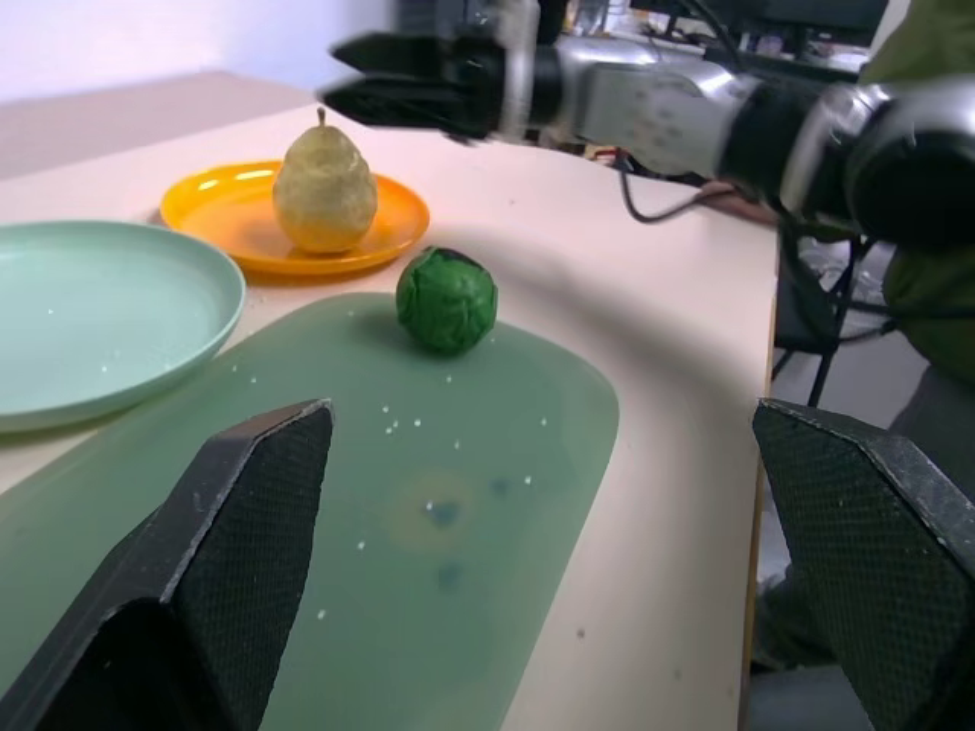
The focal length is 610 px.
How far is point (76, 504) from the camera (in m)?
0.234
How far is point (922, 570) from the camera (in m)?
0.062
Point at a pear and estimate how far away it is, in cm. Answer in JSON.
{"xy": [326, 197], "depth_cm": 39.2}
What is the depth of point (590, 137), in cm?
36.2
